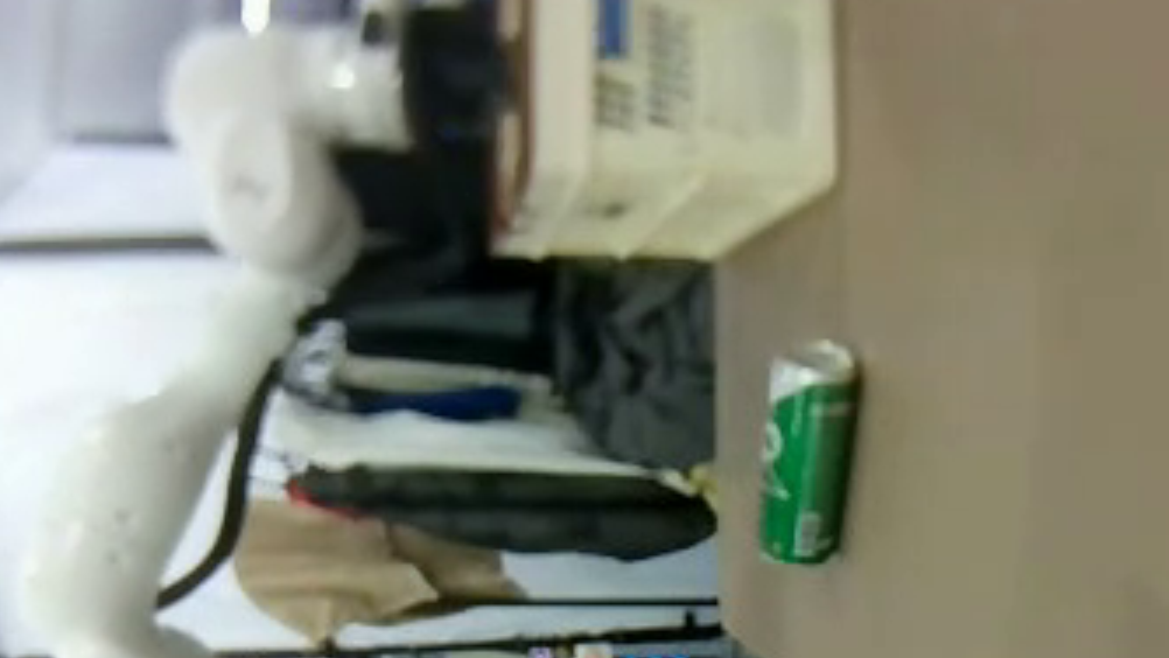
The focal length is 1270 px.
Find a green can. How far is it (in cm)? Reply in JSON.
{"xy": [817, 379], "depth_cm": 75.8}
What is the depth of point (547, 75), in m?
0.75
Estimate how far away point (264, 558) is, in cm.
203.6
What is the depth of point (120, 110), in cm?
314.0
